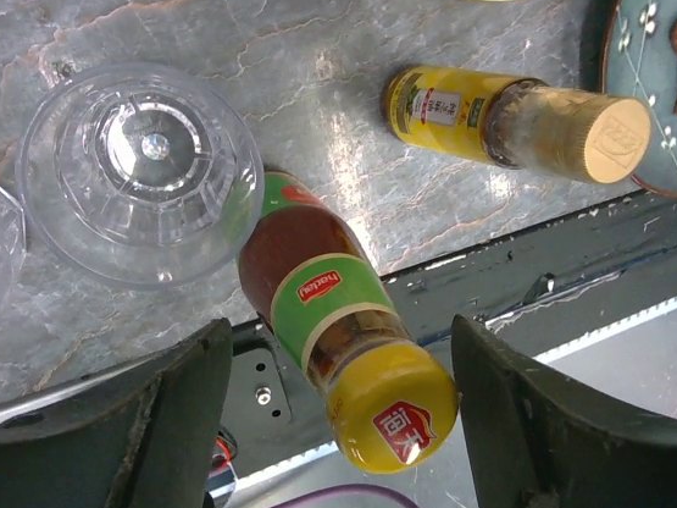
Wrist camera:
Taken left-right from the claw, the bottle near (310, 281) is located 0.009 m left.
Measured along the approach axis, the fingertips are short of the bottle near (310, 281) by 0.012 m.
